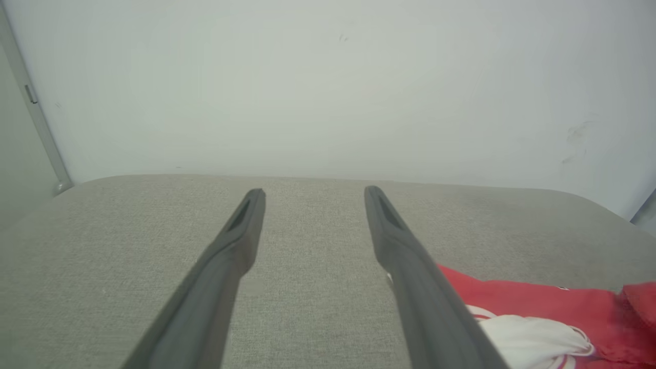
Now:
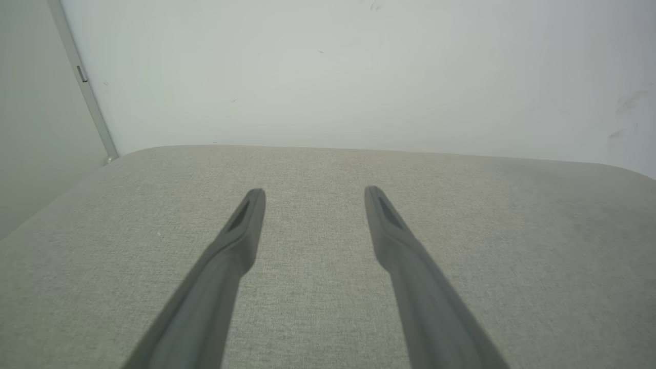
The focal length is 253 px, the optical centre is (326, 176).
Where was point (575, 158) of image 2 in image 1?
[531, 182]
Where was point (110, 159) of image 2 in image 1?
[62, 187]
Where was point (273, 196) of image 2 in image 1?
hidden
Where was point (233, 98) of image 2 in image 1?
[198, 123]
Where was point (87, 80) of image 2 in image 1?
[37, 101]
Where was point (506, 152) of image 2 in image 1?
[469, 178]
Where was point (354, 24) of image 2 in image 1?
[322, 56]
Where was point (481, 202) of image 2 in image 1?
[443, 241]
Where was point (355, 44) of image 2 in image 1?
[324, 74]
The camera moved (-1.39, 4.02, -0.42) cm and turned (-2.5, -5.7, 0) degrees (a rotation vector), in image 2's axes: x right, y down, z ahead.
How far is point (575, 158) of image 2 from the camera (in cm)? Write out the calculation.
Same point in image 1: (531, 182)
Lens distortion: too large to triangulate
Estimated depth ≈ 70.0 cm
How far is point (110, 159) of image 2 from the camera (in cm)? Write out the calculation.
Same point in image 1: (62, 187)
Lens distortion: too large to triangulate
Estimated depth ≈ 65.9 cm
